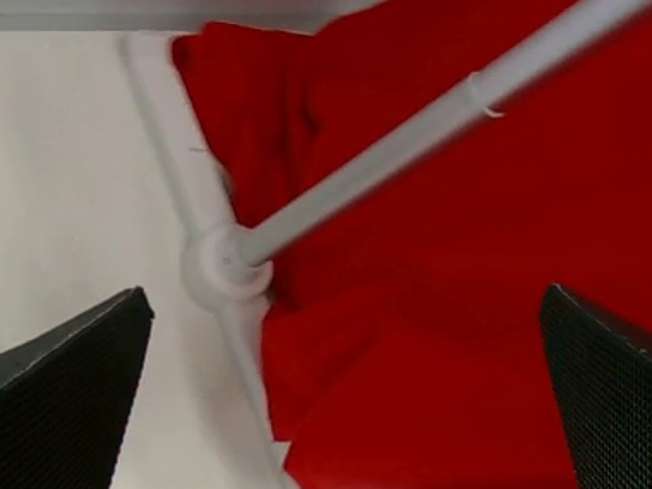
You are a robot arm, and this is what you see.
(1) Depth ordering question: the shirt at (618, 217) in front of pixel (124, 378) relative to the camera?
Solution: No.
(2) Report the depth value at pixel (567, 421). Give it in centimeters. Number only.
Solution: 13.3
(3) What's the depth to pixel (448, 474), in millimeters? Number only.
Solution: 314
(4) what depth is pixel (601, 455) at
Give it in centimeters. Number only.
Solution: 11.6
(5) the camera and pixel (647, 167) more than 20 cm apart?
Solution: Yes.
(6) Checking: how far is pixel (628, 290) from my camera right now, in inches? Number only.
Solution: 12.3
